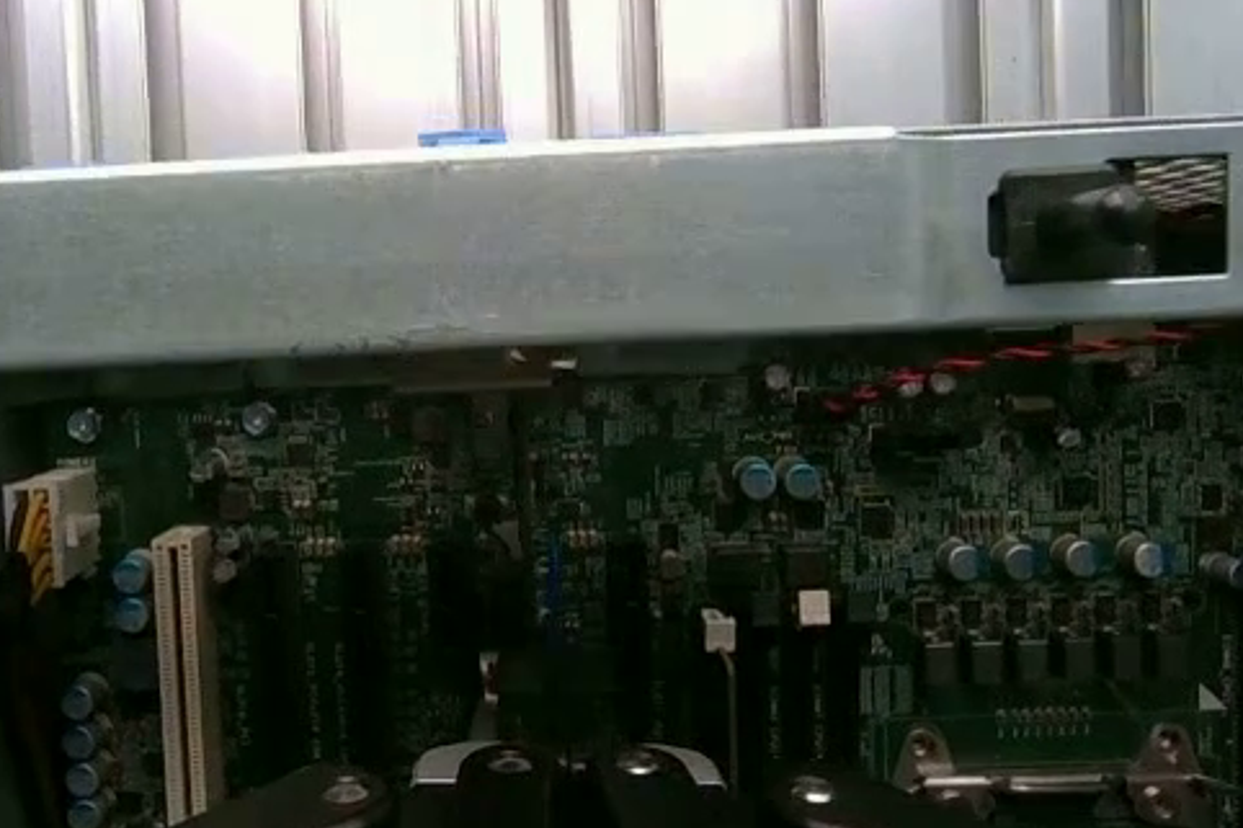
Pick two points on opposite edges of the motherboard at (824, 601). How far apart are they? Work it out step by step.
Real size: about 26.6 cm
Endpoints: (94, 567), (1235, 621)
Size in pixels = sqrt((1235 - 94)^2 + (621 - 567)^2) = 1142 px
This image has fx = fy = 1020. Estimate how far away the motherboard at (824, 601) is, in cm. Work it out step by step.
Distance = focal length * real size / size in pixels = 1020 * 26.6 / 1142 = 23.8 cm
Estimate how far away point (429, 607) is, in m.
0.236
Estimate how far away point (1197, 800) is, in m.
0.231
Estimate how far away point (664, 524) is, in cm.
23.5
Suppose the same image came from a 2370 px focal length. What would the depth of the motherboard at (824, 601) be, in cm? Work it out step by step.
Distance = focal length * real size / size in pixels = 2370 * 26.6 / 1142 = 55.2 cm
